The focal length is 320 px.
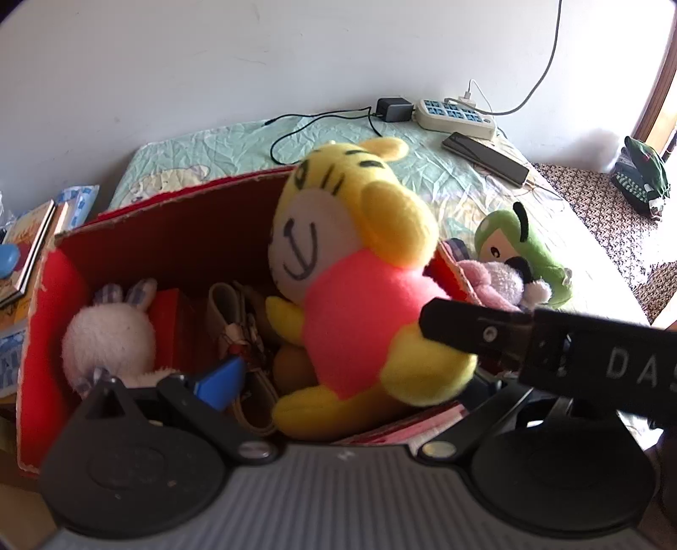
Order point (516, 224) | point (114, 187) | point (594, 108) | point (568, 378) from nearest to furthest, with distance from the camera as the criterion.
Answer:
1. point (568, 378)
2. point (516, 224)
3. point (114, 187)
4. point (594, 108)

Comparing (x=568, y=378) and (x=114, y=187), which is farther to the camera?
(x=114, y=187)

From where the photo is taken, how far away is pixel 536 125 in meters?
0.71

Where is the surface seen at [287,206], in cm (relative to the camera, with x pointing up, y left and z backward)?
(4.6, 3.8, -18.6)

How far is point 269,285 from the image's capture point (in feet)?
0.98

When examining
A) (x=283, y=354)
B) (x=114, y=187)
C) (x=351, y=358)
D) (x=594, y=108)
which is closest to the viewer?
(x=351, y=358)

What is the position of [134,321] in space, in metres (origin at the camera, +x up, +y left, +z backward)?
(-0.027, 0.146, -0.177)

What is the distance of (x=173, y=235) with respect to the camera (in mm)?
224

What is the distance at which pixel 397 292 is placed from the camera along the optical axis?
0.15 m

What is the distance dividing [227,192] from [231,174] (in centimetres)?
24.5

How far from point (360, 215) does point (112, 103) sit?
587mm

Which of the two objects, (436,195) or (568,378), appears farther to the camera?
(436,195)

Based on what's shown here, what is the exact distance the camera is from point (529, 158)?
2.650 ft

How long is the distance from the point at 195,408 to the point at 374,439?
0.288 ft

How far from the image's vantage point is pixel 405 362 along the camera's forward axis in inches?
4.77

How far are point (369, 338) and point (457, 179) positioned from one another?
396 mm

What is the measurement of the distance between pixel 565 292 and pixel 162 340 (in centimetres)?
36.1

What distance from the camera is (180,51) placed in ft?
1.23

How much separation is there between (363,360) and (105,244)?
225mm

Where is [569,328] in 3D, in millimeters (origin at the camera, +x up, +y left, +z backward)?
(-10, -47, -56)

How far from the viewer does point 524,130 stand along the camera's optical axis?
2.360ft

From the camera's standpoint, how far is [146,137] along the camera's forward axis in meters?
0.48

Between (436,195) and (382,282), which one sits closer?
(382,282)
